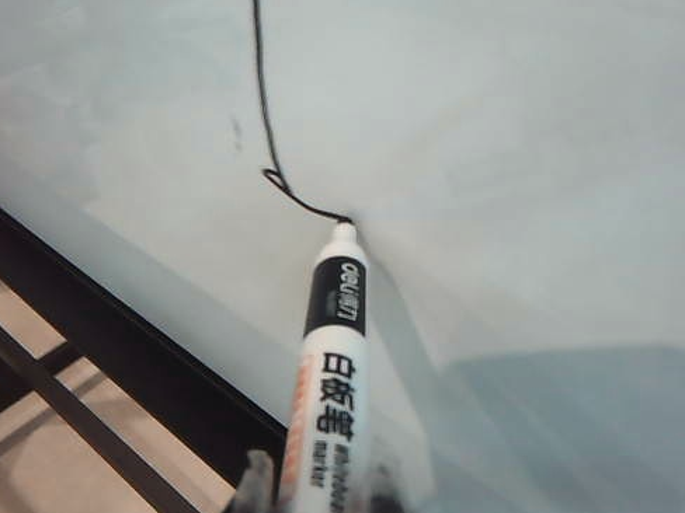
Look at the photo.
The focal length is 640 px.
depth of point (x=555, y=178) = 13.7 cm
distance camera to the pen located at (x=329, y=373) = 11.5 cm
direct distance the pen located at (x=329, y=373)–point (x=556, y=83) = 7.2 cm
